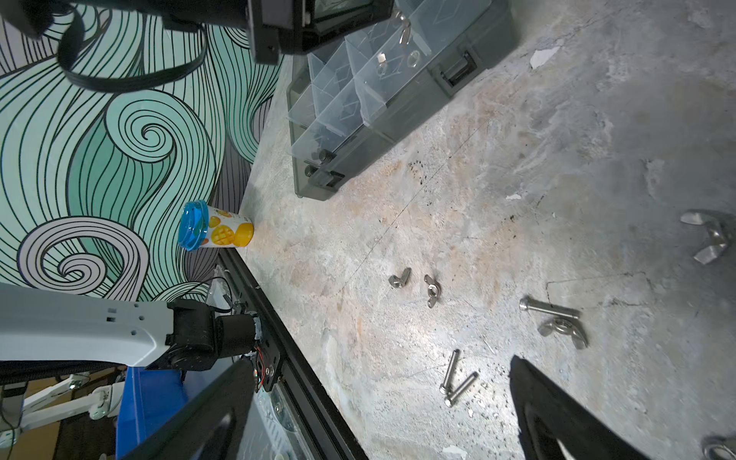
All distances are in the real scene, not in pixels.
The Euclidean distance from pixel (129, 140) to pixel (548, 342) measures 74.4 cm.
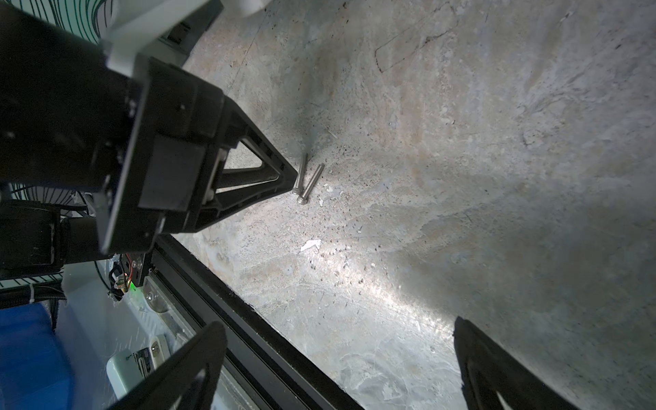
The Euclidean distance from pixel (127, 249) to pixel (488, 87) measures 20.0 cm.
